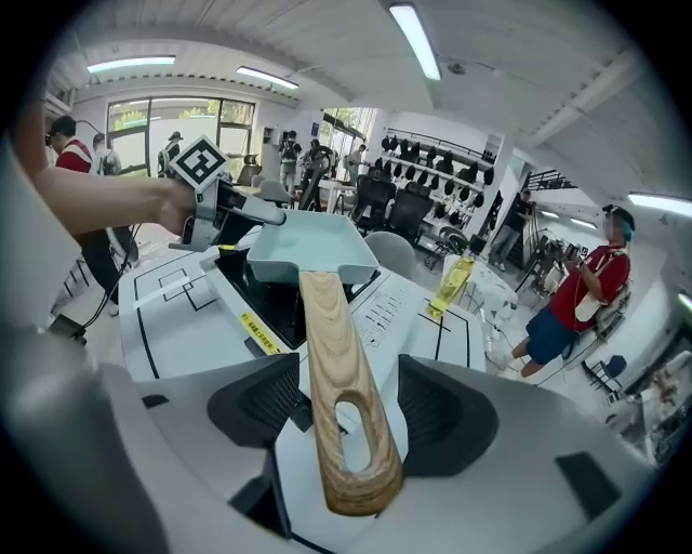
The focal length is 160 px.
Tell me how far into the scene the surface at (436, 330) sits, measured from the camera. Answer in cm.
Approximately 33.3 centimetres.
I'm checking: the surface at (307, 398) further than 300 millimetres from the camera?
Nope.
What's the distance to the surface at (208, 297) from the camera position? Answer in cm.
Approximately 27.3 centimetres.
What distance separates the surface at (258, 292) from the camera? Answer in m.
Approximately 0.206 metres.
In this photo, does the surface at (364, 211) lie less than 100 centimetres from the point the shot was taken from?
Nope.
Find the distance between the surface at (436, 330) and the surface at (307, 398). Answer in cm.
Approximately 31.5 centimetres.
